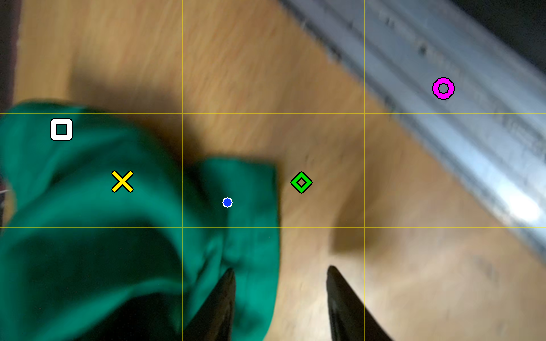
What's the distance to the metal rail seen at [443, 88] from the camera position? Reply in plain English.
That's 0.078 metres.

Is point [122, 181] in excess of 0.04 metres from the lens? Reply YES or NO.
YES.

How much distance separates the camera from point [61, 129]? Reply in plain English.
Around 0.110 metres.

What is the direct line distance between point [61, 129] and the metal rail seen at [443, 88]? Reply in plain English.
About 0.194 metres.

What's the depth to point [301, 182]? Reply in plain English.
Somewhere near 0.103 metres.

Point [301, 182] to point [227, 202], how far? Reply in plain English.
About 0.047 metres.

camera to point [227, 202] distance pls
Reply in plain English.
Maybe 0.117 metres.

